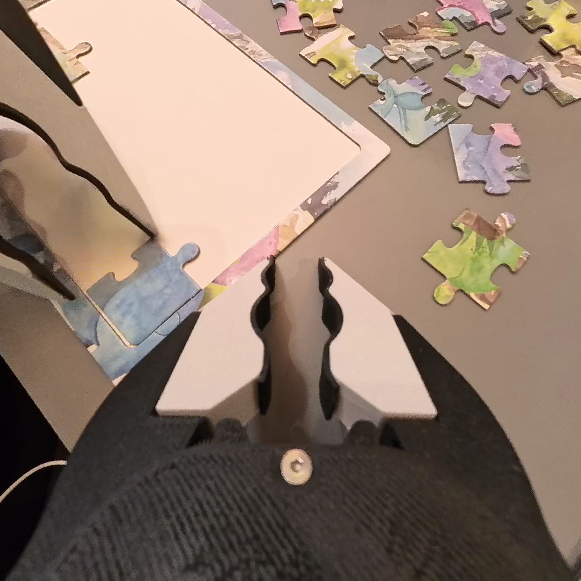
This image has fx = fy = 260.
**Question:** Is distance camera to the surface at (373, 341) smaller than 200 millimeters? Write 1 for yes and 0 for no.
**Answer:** 1

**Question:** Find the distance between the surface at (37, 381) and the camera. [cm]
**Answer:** Roughly 14.4 centimeters.

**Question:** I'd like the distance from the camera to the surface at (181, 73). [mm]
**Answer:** Somewhere near 192 millimeters.

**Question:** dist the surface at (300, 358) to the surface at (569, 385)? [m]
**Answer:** About 0.142 meters.

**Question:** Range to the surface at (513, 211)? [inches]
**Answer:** 6.4 inches, roughly.

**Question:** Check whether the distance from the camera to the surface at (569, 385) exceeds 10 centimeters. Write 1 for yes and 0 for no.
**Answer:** 1

